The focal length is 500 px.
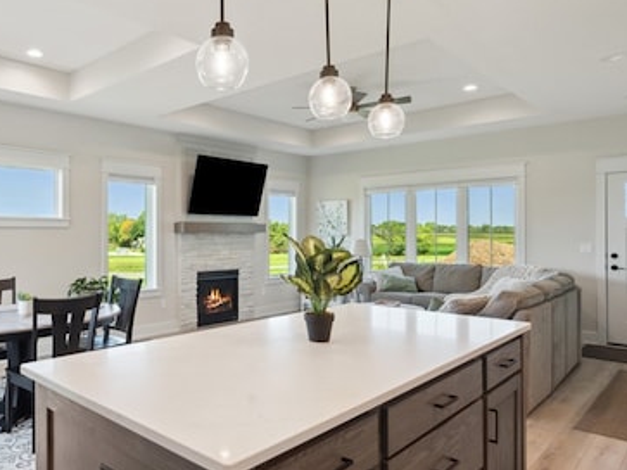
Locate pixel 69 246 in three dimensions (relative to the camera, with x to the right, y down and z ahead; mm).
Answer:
(-2639, 122, 5049)

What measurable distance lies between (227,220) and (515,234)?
3.73 m

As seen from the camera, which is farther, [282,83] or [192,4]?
[282,83]

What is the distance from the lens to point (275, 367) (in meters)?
1.62

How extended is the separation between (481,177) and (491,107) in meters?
1.06

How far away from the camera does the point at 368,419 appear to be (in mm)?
1392

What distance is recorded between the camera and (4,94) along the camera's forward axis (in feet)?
13.8

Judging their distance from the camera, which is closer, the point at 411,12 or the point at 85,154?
the point at 411,12

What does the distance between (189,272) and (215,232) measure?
0.67 metres

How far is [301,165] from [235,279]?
2.40m

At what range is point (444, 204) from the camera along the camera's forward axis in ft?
24.4

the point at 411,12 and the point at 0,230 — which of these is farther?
the point at 0,230

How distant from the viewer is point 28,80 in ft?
13.9

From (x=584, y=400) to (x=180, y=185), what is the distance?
4.68 metres

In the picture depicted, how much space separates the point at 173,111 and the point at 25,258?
85.2 inches

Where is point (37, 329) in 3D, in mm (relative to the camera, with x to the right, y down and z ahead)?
(-1678, 574, 2798)

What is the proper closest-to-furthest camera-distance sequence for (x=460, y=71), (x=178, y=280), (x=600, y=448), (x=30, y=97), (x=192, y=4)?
(x=192, y=4), (x=600, y=448), (x=30, y=97), (x=460, y=71), (x=178, y=280)

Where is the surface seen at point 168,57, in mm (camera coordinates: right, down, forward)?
(-1129, -1367, 3728)

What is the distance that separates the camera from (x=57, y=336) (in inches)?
109

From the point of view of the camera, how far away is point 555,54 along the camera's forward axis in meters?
4.08

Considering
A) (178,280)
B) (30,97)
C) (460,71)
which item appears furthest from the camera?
(178,280)

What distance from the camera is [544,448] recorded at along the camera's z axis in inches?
133

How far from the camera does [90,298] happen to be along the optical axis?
290 centimetres
